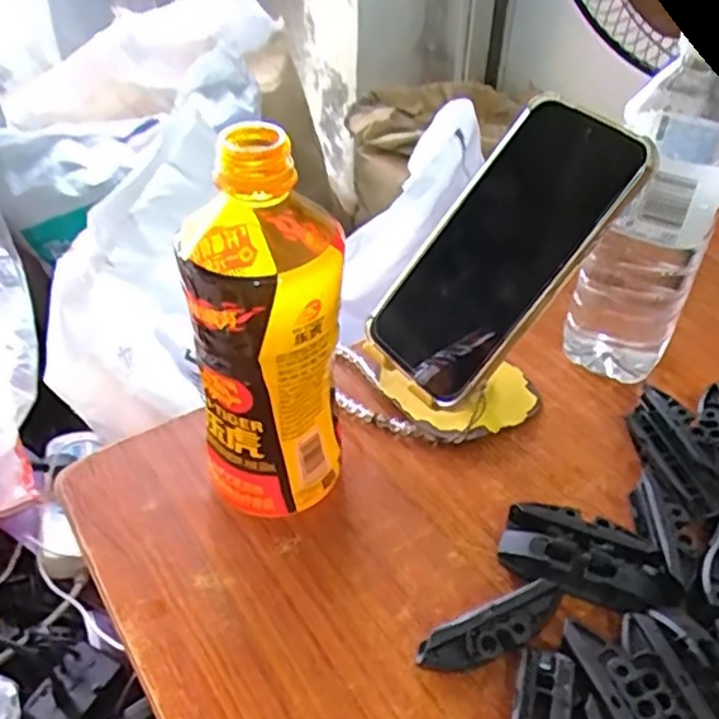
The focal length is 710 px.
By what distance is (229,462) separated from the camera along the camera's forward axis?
1.148 feet

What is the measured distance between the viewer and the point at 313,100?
5.693 ft

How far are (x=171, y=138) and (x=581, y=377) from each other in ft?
1.837

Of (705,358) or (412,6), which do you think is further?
(412,6)

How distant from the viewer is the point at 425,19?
5.063 ft

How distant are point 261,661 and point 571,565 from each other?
0.147 metres

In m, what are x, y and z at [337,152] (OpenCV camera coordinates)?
(-0.051, -0.480, 1.642)

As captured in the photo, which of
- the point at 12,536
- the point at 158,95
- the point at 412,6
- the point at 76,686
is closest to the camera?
the point at 76,686

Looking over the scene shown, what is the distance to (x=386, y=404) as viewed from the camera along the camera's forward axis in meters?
0.430

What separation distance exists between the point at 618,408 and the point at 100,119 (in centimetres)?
90.9

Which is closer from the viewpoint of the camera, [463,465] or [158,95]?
[463,465]

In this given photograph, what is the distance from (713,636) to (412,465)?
166 millimetres

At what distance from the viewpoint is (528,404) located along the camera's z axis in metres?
0.430

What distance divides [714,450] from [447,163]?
0.365 metres

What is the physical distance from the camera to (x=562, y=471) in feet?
1.308

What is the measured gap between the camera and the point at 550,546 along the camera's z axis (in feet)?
1.102

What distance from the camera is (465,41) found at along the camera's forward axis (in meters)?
1.336

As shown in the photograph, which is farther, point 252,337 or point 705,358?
point 705,358

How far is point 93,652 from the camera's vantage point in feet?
1.968

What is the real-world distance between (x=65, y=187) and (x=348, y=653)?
0.816 meters

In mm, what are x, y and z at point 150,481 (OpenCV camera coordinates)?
(-115, 67, 389)

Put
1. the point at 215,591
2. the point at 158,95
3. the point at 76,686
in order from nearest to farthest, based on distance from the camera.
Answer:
the point at 215,591 < the point at 76,686 < the point at 158,95

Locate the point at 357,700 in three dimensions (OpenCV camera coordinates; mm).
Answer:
(-1, 144, 299)
